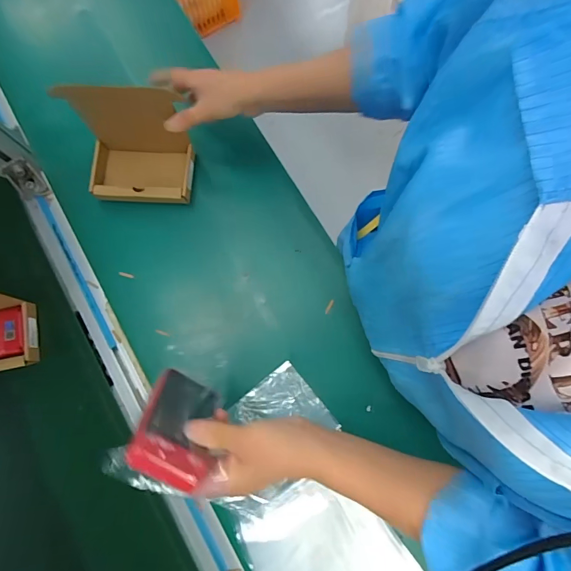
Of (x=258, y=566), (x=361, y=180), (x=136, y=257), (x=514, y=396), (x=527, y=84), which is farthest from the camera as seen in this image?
(x=361, y=180)

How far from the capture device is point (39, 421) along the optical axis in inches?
20.95

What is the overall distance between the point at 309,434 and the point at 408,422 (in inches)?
7.51

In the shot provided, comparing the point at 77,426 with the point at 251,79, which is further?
the point at 77,426

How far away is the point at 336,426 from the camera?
479mm

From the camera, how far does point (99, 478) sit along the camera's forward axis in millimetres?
531

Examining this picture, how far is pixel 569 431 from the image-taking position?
0.166 meters

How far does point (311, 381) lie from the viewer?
0.496 m

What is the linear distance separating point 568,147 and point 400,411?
0.380 metres

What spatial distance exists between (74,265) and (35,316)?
8.3 centimetres

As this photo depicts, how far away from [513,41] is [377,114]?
0.793 ft

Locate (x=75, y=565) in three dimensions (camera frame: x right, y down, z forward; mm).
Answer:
(-269, 359, 507)

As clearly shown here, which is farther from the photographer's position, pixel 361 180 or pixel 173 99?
pixel 361 180

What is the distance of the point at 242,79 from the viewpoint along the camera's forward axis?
42.3 centimetres

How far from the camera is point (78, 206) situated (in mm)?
562

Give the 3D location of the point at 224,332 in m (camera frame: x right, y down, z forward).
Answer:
(-0.079, 0.061, 0.511)

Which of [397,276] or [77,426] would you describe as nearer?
[397,276]

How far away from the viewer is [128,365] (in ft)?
1.692

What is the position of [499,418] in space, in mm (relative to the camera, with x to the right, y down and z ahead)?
(99, 62, 184)

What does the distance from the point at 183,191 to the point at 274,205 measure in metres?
0.125

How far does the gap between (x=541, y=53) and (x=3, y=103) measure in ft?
2.329

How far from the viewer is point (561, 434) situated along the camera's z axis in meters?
0.167

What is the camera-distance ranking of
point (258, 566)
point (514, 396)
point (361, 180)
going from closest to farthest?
point (514, 396)
point (258, 566)
point (361, 180)
